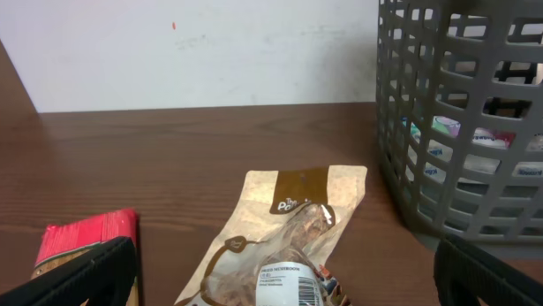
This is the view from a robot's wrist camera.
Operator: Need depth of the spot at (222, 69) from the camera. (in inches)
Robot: 23 in or so.
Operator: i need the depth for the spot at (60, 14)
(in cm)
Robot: It's about 54 cm away.
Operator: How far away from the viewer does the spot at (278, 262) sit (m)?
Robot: It's 0.23 m away.
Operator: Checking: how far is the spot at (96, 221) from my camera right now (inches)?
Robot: I'd estimate 12 in.
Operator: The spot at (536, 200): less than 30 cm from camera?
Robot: Yes.
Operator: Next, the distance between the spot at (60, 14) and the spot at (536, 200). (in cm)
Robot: approx 75 cm
